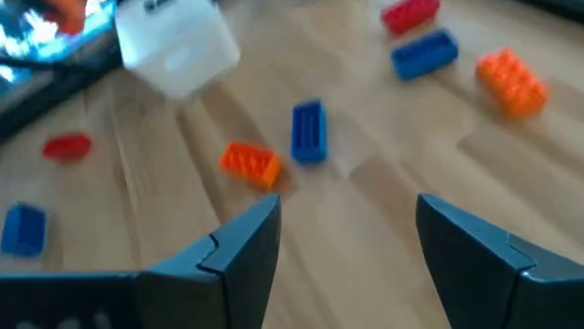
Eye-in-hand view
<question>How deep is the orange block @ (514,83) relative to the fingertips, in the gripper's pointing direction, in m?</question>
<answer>Close to 0.192m.</answer>
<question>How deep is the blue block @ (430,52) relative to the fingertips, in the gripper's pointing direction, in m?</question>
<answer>Close to 0.255m.</answer>
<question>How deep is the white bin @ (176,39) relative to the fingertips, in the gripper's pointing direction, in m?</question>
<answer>Close to 0.321m.</answer>
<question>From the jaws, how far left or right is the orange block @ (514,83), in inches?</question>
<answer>Something like 6.4in to the right.</answer>
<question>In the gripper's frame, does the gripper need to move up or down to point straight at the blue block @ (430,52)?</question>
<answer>Go up.</answer>
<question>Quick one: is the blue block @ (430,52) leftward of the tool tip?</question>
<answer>No.</answer>
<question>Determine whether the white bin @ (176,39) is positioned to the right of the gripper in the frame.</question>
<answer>No.</answer>
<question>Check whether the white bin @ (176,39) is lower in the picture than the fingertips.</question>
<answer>No.</answer>
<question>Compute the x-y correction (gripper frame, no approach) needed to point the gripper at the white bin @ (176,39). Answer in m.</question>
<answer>Move 0.192m to the left and 0.047m up.</answer>
